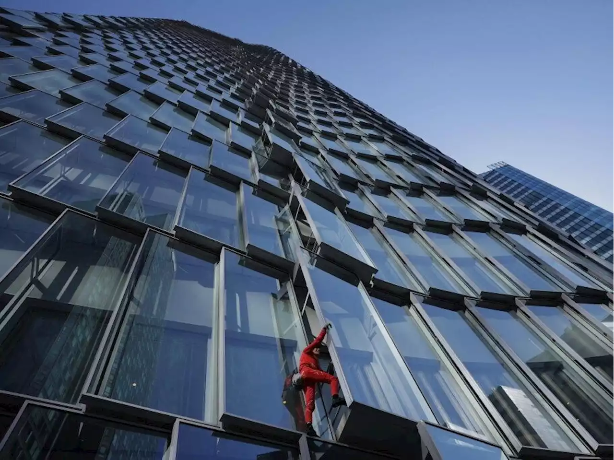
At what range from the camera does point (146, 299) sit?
6.22 meters

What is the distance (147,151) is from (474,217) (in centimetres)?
1361

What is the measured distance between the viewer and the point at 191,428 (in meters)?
4.45

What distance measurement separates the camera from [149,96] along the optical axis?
61.4 feet

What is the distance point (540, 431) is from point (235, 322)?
570 centimetres

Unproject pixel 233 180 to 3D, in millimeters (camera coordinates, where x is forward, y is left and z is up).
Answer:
(12883, 2285, 1544)

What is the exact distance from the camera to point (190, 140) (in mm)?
15070

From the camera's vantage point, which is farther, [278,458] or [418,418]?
[418,418]

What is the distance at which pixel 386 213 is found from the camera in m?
16.2

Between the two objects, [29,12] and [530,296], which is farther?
[29,12]

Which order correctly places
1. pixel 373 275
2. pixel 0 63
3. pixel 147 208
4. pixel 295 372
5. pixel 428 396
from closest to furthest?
pixel 295 372 → pixel 428 396 → pixel 147 208 → pixel 373 275 → pixel 0 63

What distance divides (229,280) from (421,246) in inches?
340

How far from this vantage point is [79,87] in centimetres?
1484

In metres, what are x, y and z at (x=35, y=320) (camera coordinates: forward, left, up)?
(5.22, 3.43, -1.15)

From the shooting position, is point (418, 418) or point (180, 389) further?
point (418, 418)

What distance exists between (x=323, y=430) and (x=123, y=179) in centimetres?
689

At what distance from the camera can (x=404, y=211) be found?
1717 cm

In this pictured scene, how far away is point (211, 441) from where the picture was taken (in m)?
4.48

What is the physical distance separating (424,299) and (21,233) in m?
8.81

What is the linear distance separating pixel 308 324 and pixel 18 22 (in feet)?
80.5

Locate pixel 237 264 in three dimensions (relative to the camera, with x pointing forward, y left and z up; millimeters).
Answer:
(8359, 1415, -690)

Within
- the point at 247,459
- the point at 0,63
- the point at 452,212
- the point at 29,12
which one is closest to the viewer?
the point at 247,459

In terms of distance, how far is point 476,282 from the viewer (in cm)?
1236
